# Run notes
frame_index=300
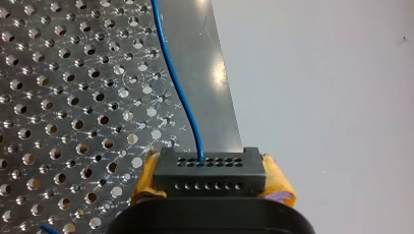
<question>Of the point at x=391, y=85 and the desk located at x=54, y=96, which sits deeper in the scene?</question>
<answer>The point at x=391, y=85</answer>
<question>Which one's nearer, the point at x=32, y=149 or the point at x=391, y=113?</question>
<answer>The point at x=32, y=149</answer>
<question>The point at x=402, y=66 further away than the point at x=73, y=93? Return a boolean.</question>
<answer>True</answer>
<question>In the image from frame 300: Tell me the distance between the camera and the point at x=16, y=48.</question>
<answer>24.7 centimeters</answer>
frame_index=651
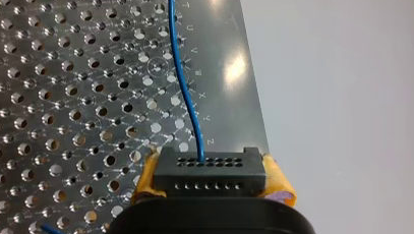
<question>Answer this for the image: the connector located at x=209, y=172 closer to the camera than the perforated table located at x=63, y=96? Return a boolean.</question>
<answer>True</answer>
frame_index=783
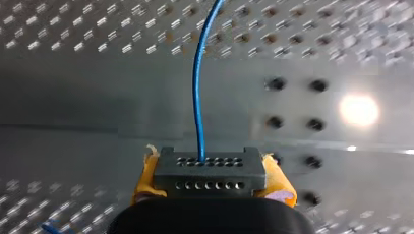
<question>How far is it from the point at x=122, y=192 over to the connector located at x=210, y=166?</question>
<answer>16.9 centimeters</answer>
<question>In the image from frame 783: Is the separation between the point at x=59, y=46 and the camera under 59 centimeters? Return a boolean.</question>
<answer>True</answer>
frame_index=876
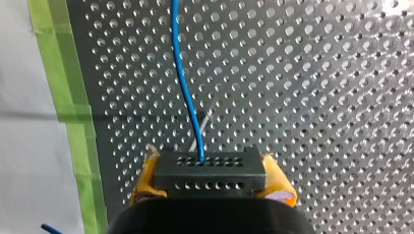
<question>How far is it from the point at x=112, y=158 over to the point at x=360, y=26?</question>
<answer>34.5 centimeters</answer>
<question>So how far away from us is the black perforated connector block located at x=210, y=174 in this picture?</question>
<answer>10.6 centimeters</answer>
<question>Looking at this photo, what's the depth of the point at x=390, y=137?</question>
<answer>35.7 centimeters</answer>
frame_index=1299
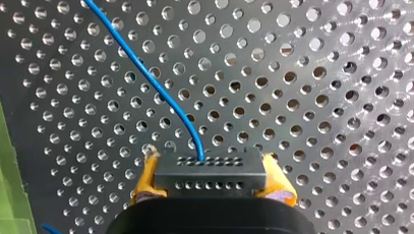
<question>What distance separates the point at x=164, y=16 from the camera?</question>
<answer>22.7 centimeters</answer>
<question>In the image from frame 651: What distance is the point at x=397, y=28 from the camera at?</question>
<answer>30.6 centimeters</answer>
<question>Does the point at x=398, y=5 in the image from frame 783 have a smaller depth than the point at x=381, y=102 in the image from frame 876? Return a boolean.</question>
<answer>True</answer>
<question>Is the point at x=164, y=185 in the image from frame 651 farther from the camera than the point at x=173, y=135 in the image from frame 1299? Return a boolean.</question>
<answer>False</answer>
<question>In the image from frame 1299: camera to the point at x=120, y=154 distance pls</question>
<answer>25.8 centimeters</answer>
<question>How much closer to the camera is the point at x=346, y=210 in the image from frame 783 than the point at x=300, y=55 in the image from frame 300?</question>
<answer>5.9 centimeters</answer>
